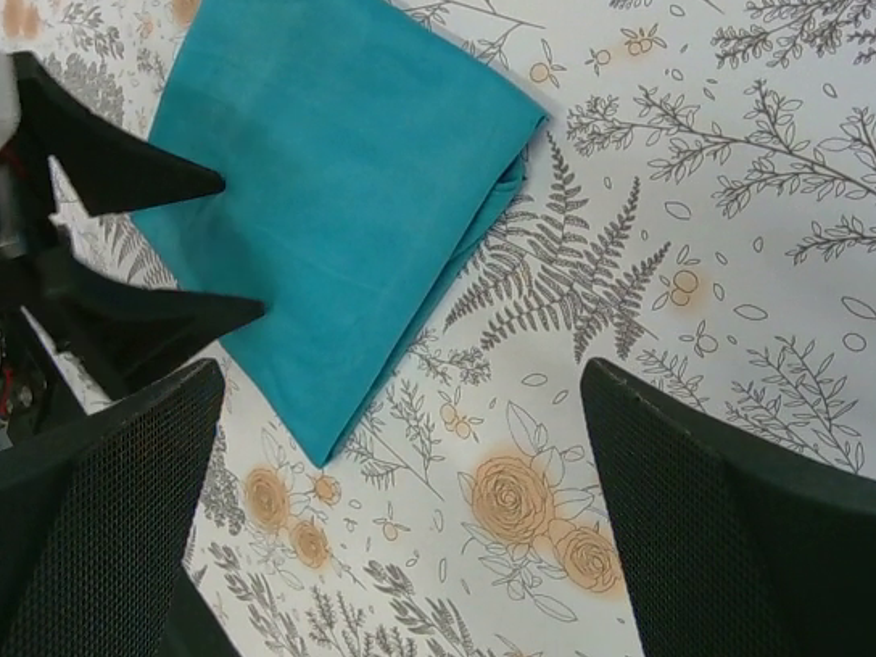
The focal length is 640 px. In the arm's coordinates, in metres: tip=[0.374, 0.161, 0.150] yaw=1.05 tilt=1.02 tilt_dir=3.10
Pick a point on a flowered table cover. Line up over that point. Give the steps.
Flowered table cover: pixel (712, 231)
Spot straight below the gripper: (601, 334)
Offset right in the image ≈ 0.042 m
Offset up in the image ≈ 0.041 m
Image right, in the arm's axes = (cos(yaw), sin(yaw)) = (cos(1.05), sin(1.05)) = (0.498, 0.867)
Image up, in the arm's axes = (-sin(yaw), cos(yaw)) = (-0.867, 0.498)
Move = offset right * image right + offset up * image up = 0.042 * (0.498, 0.867) + 0.041 * (-0.867, 0.498) = (-0.015, 0.057) m
New position = tip + move = (0.374, 0.161) + (-0.015, 0.057) = (0.359, 0.218) m
Length of the move = sqrt((-0.015)^2 + 0.057^2) = 0.059 m
Lined up before moving (within 0.02 m)? 0.059 >= 0.02, so no
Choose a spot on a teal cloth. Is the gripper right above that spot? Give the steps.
Teal cloth: pixel (364, 142)
Spot straight below the gripper: (601, 334)
Offset right in the image ≈ -0.111 m
Offset up in the image ≈ 0.089 m
Image right, in the arm's axes = (cos(yaw), sin(yaw)) = (cos(1.05), sin(1.05)) = (0.498, 0.867)
Image up, in the arm's axes = (-sin(yaw), cos(yaw)) = (-0.867, 0.498)
Move = offset right * image right + offset up * image up = -0.111 * (0.498, 0.867) + 0.089 * (-0.867, 0.498) = (-0.132, -0.052) m
New position = tip + move = (0.374, 0.161) + (-0.132, -0.052) = (0.242, 0.109) m
Length of the move = sqrt((-0.132)^2 + (-0.052)^2) = 0.142 m
Lined up (within 0.02 m)? 0.142 >= 0.02, so no
